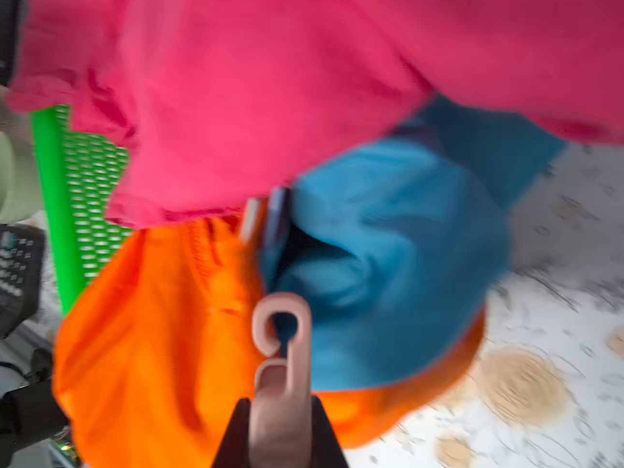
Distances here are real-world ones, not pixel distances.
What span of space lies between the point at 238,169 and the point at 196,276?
6.9cm

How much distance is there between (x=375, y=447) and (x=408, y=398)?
11.9 centimetres

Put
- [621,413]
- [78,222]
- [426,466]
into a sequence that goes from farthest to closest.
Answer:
[78,222] → [426,466] → [621,413]

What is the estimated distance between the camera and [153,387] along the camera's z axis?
14.8 cm

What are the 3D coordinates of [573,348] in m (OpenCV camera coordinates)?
(0.136, 0.056, 0.189)

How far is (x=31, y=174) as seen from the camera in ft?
1.25

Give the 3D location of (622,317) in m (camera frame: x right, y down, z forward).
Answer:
(0.153, 0.039, 0.182)

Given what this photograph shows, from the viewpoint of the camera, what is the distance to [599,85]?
0.280ft

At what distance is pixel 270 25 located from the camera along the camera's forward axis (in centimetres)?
10.2

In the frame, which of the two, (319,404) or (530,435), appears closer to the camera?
(319,404)

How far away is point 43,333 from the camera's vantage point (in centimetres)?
42.6

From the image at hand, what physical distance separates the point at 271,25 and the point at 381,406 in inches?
5.26

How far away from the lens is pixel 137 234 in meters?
0.20

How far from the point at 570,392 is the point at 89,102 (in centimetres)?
36.0

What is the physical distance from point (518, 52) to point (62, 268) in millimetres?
293

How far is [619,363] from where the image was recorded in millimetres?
181

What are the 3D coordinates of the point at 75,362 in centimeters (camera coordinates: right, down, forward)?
(-15.5, 7.8, 19.5)

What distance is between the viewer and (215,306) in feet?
0.42

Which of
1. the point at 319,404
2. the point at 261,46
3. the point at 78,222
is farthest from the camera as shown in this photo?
the point at 78,222

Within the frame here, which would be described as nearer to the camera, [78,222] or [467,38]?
[467,38]

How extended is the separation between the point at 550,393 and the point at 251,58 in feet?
0.71

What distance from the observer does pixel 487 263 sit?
12.5cm

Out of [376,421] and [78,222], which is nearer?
[376,421]
